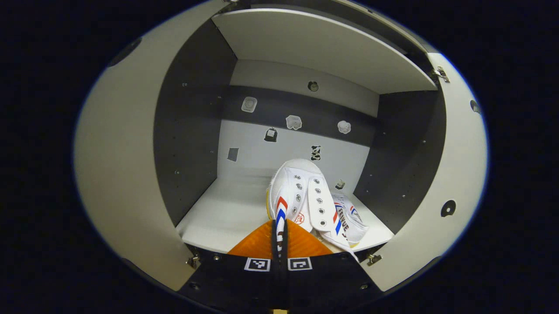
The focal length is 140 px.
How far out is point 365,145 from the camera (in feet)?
1.243

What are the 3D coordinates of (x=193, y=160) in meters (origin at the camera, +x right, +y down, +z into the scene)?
(-0.166, 0.005, 0.237)

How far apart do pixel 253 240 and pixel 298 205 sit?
0.074m

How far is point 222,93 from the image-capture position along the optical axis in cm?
29.1

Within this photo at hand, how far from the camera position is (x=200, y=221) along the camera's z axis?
0.649ft

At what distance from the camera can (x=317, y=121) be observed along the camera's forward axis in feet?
1.157

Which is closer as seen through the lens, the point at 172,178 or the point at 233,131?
the point at 172,178

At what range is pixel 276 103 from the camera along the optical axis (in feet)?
1.092

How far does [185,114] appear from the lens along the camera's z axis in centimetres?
17.7

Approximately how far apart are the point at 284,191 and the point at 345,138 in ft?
0.999

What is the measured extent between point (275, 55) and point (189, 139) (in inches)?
12.31

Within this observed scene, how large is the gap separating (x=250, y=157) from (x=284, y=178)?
9.22 inches

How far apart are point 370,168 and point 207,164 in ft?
1.535

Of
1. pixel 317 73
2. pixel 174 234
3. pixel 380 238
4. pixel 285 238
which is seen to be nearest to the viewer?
pixel 285 238

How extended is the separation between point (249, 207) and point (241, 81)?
1.169ft

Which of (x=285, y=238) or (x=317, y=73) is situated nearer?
(x=285, y=238)

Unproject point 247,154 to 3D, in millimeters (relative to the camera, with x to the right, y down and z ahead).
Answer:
(-87, -11, 383)

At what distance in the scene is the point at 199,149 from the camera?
0.844 ft

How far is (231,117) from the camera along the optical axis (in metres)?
0.341

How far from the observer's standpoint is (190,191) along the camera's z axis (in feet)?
0.758

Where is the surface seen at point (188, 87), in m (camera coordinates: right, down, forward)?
(-0.139, -0.123, 0.155)

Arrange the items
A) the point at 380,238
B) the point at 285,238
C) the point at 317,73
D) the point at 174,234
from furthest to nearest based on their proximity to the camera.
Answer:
the point at 317,73, the point at 380,238, the point at 174,234, the point at 285,238

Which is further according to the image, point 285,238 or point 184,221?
point 184,221
